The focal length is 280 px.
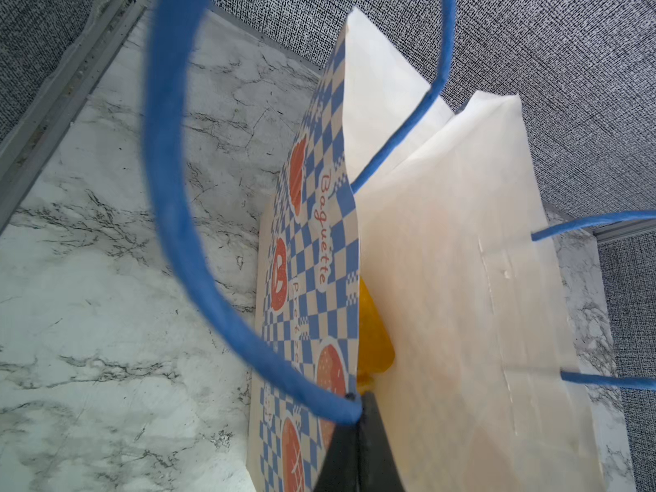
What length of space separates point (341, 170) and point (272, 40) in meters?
0.47

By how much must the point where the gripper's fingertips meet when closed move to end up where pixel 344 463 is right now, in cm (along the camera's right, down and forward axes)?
(-0.4, -0.5, -3.0)

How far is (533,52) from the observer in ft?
1.36

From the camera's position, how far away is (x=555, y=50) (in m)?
0.41

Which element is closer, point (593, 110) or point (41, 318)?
point (41, 318)

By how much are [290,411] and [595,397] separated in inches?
30.04

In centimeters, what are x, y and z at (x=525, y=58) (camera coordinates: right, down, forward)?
(32.4, -28.7, 42.5)

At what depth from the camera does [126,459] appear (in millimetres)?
269

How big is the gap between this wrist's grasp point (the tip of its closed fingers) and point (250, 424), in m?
0.25

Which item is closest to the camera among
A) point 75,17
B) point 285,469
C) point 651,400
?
point 285,469

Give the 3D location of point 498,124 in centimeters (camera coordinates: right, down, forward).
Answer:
(10.1, -6.7, 15.5)

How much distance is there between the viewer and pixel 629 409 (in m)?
0.57

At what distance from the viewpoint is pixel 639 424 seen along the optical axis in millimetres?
551

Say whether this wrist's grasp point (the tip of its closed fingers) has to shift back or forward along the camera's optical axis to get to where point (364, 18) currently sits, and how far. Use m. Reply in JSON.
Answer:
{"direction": "forward", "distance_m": 0.030}

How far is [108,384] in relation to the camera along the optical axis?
0.28m

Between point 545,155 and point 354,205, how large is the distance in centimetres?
68.6

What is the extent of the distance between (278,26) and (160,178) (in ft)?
1.65

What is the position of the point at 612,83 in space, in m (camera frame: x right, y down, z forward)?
(0.471, -0.253, 0.416)

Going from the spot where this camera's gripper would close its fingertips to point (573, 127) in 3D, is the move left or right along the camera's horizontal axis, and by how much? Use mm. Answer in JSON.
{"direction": "right", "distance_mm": 472}

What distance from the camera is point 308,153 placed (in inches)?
5.60

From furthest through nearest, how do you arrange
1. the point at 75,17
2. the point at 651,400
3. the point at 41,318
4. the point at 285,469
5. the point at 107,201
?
the point at 651,400, the point at 75,17, the point at 107,201, the point at 41,318, the point at 285,469

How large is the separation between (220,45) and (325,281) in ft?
1.48

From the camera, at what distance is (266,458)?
0.20 metres

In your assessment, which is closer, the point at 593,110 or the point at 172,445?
the point at 172,445

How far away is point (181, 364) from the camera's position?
302 mm

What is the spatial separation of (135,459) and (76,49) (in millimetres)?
420
